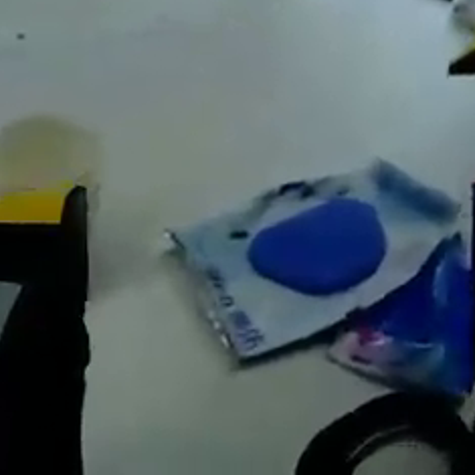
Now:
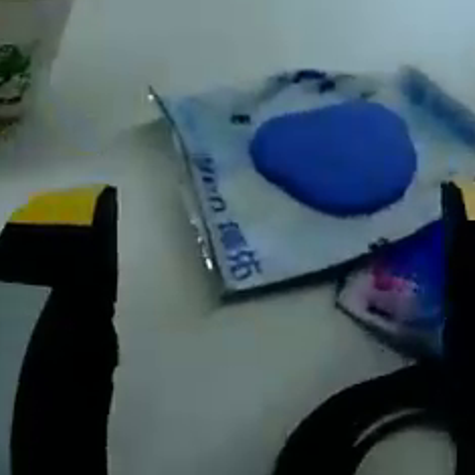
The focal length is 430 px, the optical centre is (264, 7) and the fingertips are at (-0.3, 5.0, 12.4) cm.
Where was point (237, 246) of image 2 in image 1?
[245, 326]
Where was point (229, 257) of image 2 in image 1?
[239, 335]
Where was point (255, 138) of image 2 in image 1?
[251, 247]
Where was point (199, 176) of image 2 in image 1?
[210, 283]
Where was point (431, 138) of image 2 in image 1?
[398, 219]
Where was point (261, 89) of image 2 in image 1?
[251, 208]
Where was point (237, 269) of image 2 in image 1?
[246, 343]
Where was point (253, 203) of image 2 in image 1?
[254, 295]
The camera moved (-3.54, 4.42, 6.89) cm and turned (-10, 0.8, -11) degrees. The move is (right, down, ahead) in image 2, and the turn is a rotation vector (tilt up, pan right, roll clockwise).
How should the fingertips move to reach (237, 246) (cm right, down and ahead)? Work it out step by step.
Match in image 1: (245, 326)
Lens distortion: too large to triangulate
Depth ≈ 16.2 cm
Right of the camera ≈ -1.1 cm
Down from the camera ≈ 10.1 cm
From the fingertips = (right, down, depth) - fingertips = (-1.1, 10.1, 16.2) - (-0.3, 5.0, 12.4) = (-0.8, 5.1, 3.8) cm
Would the fingertips close on that exact spot? no
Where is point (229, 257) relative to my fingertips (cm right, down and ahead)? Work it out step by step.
Match in image 1: (239, 335)
Lens distortion: too large to triangulate
Depth ≈ 15.4 cm
Right of the camera ≈ -1.4 cm
Down from the camera ≈ 10.2 cm
From the fingertips = (right, down, depth) - fingertips = (-1.4, 10.2, 15.4) - (-0.3, 5.0, 12.4) = (-1.1, 5.2, 3.0) cm
Would the fingertips close on that exact spot? no
